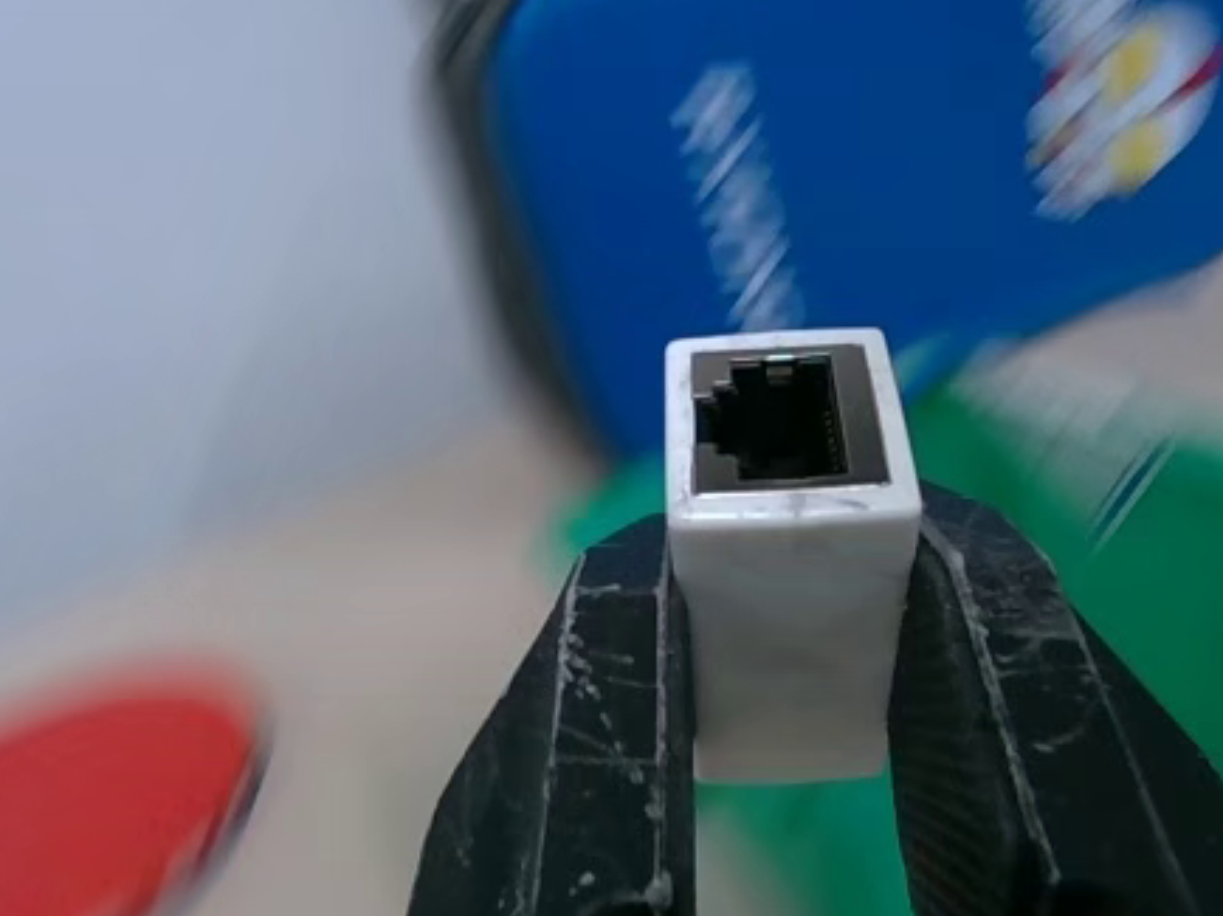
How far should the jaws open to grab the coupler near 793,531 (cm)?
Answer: 1.7
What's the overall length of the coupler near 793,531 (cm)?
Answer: 3.9
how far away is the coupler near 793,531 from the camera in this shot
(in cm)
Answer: 7.9
